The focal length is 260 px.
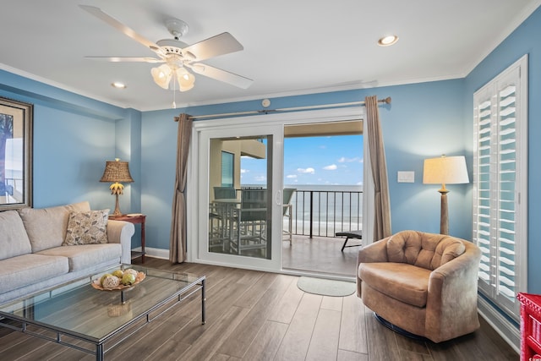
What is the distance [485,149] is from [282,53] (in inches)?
84.8

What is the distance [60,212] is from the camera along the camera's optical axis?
336cm

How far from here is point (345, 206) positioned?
6.91 metres

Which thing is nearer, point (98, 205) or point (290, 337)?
point (290, 337)

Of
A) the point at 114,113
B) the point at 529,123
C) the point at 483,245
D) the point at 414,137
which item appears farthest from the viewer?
the point at 114,113

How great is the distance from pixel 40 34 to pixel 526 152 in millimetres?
3953

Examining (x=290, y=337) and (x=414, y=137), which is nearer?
(x=290, y=337)

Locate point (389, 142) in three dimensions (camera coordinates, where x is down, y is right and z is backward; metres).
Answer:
(-0.47, 1.46, -3.26)

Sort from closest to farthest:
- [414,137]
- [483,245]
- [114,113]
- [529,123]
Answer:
1. [529,123]
2. [483,245]
3. [414,137]
4. [114,113]

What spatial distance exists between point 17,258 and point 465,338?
4.15 m

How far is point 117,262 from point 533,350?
3784mm

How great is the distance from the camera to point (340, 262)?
4223 mm

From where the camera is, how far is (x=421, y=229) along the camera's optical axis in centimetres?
313

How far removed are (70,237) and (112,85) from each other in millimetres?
1991

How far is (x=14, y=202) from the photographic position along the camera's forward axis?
3154 mm

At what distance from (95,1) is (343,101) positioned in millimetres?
2694

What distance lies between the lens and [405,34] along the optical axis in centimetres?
223

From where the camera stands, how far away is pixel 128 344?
203cm

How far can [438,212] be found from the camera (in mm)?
3068

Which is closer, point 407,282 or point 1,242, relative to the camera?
point 407,282

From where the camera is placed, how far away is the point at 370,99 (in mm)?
3195

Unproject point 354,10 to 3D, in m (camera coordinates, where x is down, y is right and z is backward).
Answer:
(-1.24, 0.61, -1.93)

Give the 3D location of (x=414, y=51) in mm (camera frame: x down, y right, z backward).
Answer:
(-1229, 1370, -2518)
